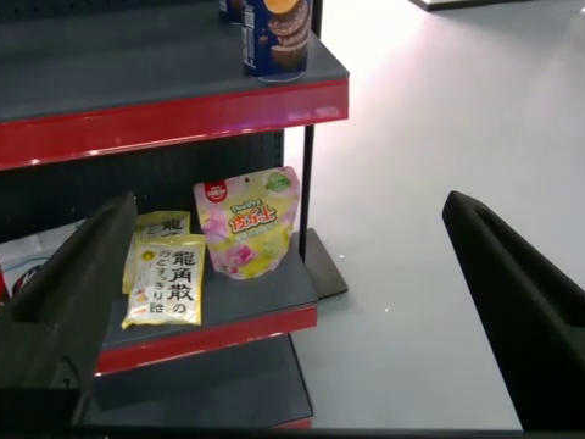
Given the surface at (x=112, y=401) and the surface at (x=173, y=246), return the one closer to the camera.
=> surface at (x=173, y=246)
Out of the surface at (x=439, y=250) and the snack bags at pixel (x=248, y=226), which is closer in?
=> snack bags at pixel (x=248, y=226)
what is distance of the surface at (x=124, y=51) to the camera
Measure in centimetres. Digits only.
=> 45.0
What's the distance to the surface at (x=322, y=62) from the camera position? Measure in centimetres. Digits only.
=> 42.6
